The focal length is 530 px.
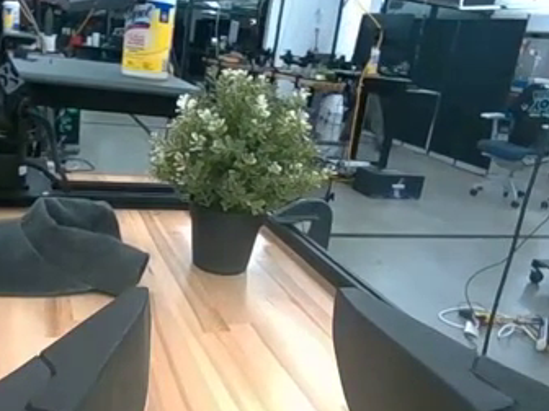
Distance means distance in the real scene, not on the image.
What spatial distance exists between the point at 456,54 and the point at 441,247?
2.118 metres

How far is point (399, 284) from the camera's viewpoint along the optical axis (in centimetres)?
275.0

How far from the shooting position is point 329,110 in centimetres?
463.3

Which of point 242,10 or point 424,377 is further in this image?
point 242,10

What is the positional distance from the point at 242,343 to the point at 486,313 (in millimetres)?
2392

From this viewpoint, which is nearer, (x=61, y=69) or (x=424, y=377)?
(x=424, y=377)

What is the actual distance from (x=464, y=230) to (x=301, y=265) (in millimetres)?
3386

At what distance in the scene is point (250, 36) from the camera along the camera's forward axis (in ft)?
16.273

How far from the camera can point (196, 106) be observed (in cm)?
53.3

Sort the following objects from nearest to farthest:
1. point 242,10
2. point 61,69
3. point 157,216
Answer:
1. point 157,216
2. point 61,69
3. point 242,10

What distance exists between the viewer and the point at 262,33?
193.51 inches

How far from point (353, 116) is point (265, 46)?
3.835ft

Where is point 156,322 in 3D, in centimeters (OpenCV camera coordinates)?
(-10.9, 10.7, 47.0)

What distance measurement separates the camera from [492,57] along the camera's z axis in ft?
15.674

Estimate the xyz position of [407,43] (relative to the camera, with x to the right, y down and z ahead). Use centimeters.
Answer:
(111.2, -138.7, 475.6)

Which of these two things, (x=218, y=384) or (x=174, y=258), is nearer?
(x=218, y=384)

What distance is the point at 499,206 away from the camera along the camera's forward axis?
4719 millimetres

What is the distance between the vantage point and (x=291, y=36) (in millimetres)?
5158

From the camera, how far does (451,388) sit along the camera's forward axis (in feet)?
0.227

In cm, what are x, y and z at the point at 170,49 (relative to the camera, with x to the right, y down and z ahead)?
(-26.4, -39.3, 131.7)

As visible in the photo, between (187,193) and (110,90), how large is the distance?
2.127ft

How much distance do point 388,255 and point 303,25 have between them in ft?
9.419

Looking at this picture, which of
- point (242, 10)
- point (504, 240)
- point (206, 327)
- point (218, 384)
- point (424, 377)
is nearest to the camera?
point (424, 377)
